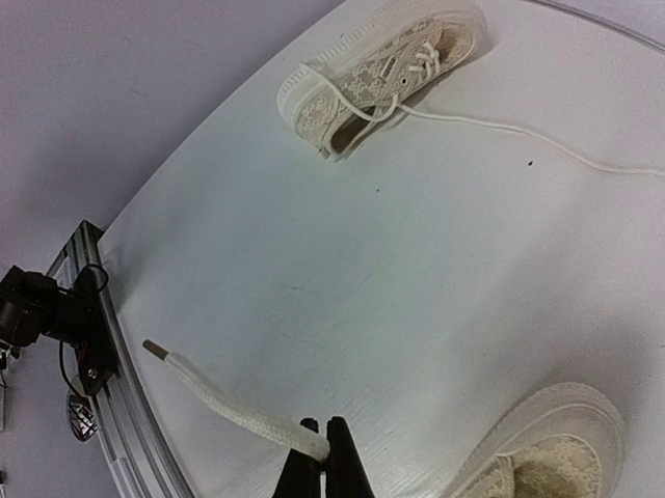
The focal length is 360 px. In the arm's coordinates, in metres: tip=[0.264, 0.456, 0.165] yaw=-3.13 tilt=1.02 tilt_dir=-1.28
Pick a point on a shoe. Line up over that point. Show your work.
Shoe: at (349, 88)
Where the gripper would land: (423, 423)
Gap right in the picture ≈ -0.019 m
Gap up in the picture ≈ 0.281 m
Picture right, in the arm's axes = (cos(yaw), sin(yaw)) = (cos(-3.13), sin(-3.13)) = (-1.000, -0.012)
Picture up, in the arm's axes = (-sin(yaw), cos(yaw)) = (0.012, -1.000)
Move = gap right × picture right + gap up × picture up = -0.019 × (-1.000, -0.012) + 0.281 × (0.012, -1.000) = (0.022, -0.281) m
New position = tip + move = (0.264, 0.456) + (0.022, -0.281) = (0.286, 0.175) m
Distance to move = √(0.022² + (-0.281)²) = 0.282 m
Already lined up (within 0.02 m)? 0.282 ≥ 0.02, so no
